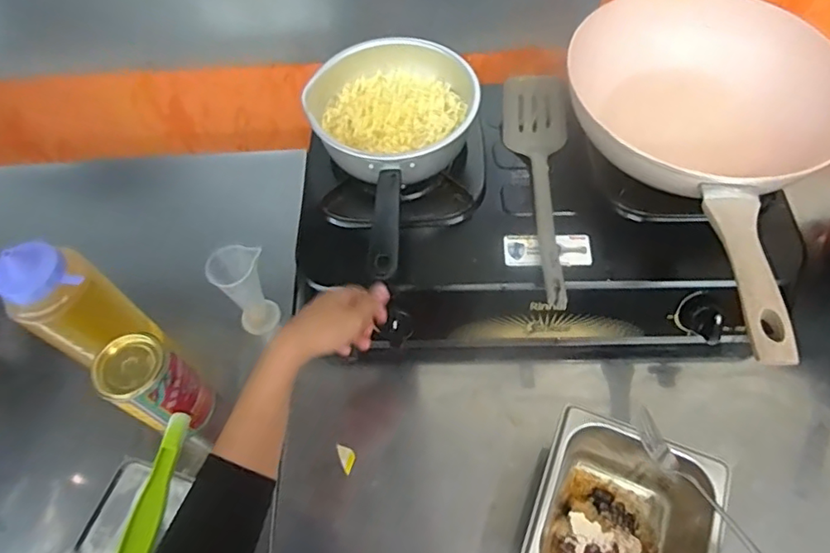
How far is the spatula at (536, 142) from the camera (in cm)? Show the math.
Opposite edges: (553, 76), (551, 307)
True span ≈ 27.7 cm
Span in pixels = √((553 - 551)² + (307 - 76)²) = 231 px
Focal length ≈ 560 px
Depth = focal length × true span / span in pixels = 560 × 27.7 / 231 = 67.2 cm
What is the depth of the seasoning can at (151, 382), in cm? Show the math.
Opposite edges: (101, 350), (209, 418)
True span ≈ 13.8 cm
Span in pixels = √((209 - 101)² + (418 - 350)²) = 128 px
Depth = focal length × true span / span in pixels = 560 × 13.8 / 128 = 60.4 cm
